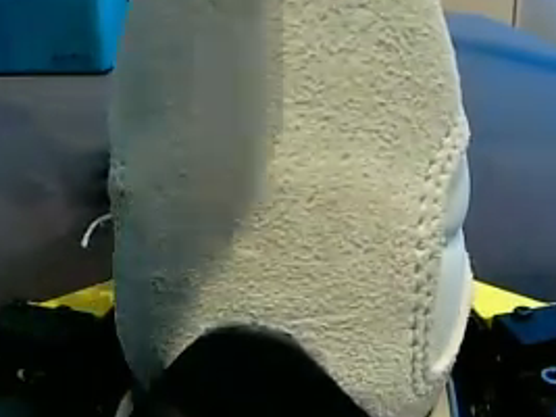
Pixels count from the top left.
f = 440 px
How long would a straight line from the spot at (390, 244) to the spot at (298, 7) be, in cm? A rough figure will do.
approx 4cm
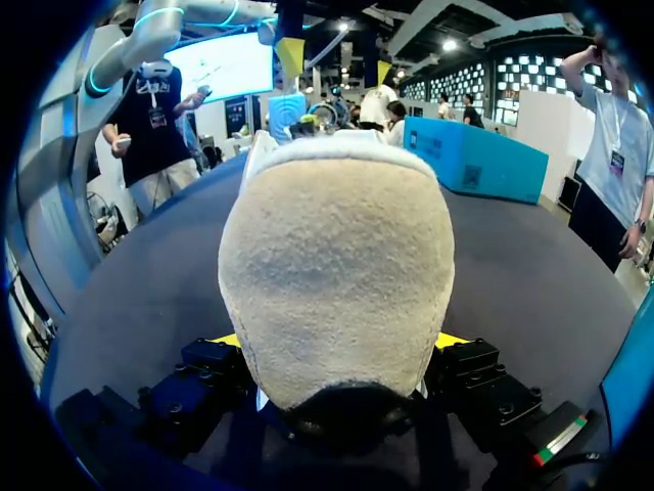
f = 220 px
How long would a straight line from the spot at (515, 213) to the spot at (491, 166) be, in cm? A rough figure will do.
approx 11cm
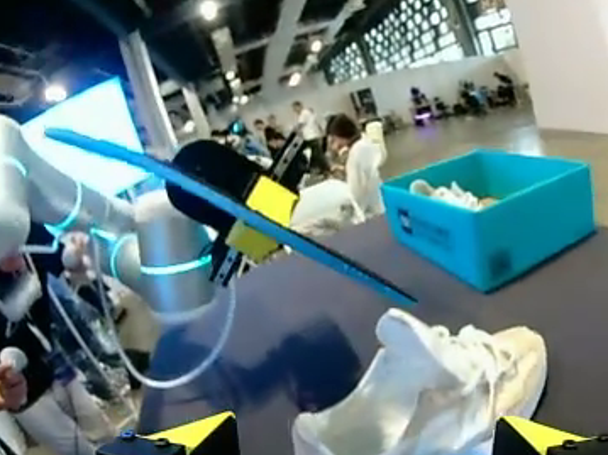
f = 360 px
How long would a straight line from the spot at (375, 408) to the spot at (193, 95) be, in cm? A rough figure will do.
approx 783cm
